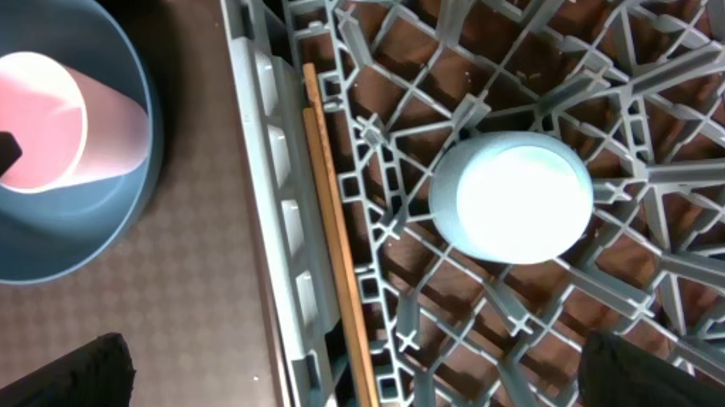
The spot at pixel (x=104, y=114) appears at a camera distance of 26.1 centimeters.
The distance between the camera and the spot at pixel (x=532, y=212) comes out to 19.7 centimeters.
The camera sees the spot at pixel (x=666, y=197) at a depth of 28.3 centimeters.
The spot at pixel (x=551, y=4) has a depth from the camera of 25.4 centimeters.
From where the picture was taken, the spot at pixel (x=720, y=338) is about 27.6 centimeters away.
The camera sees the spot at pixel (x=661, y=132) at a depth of 28.4 centimeters.
